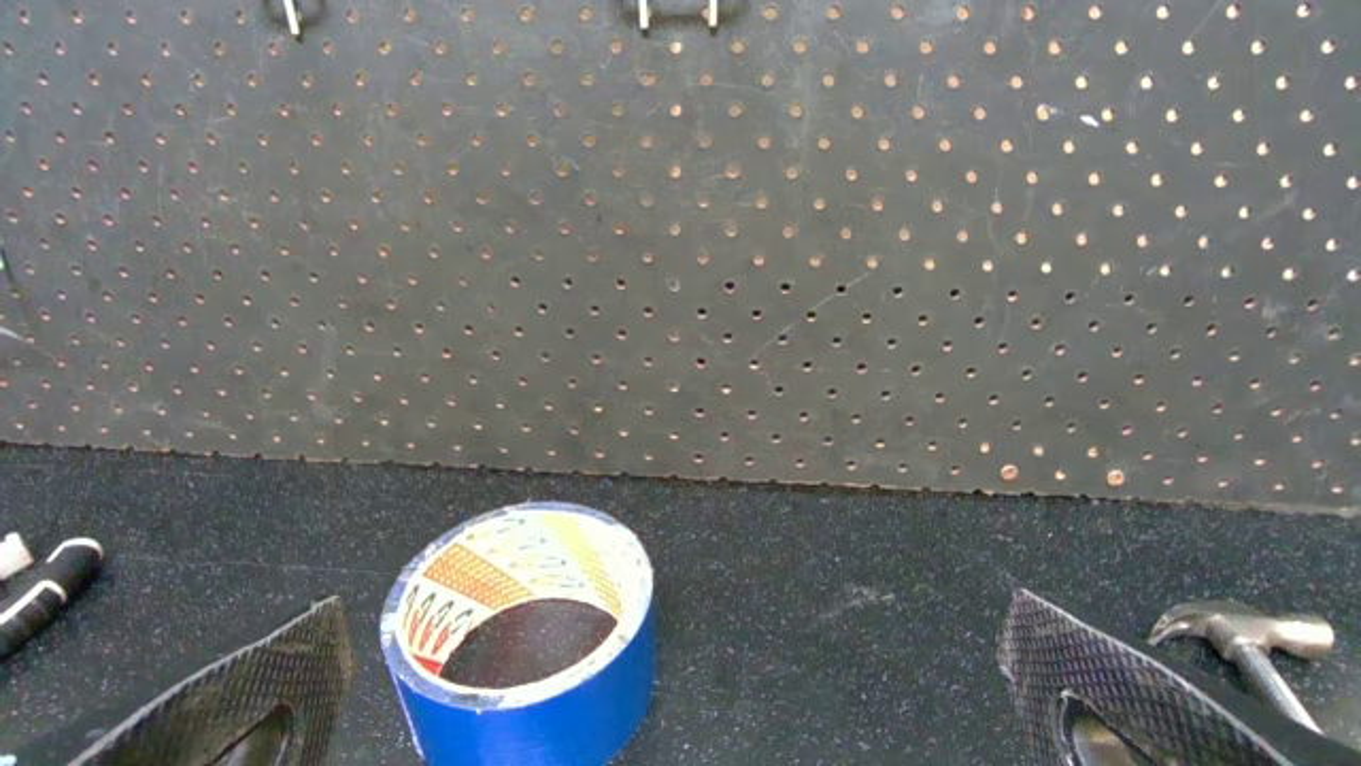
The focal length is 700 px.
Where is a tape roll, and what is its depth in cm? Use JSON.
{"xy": [517, 609], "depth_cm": 29.2}
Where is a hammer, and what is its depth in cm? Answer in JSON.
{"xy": [1240, 630], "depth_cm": 25.6}
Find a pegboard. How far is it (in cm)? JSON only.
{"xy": [838, 243], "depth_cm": 31.1}
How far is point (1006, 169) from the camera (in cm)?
29.3
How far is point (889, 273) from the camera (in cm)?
31.3
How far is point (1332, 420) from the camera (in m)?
0.316
